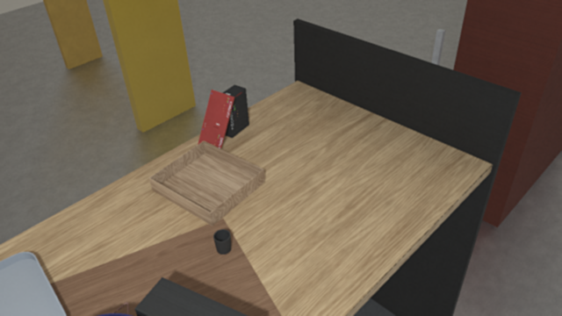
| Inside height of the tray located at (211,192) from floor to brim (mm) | 40 |
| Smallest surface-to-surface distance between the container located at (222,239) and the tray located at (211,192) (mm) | 59 |
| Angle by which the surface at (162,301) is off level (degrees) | 0 |
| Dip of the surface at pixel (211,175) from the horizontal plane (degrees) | 0 |
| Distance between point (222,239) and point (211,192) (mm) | 176 |
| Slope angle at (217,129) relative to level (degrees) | 58 |
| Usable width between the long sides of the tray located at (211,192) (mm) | 188 |
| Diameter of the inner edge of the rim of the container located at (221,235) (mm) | 33 |
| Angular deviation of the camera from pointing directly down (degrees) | 52 |
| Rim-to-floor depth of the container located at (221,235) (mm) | 36 |
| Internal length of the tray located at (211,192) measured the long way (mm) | 209 |
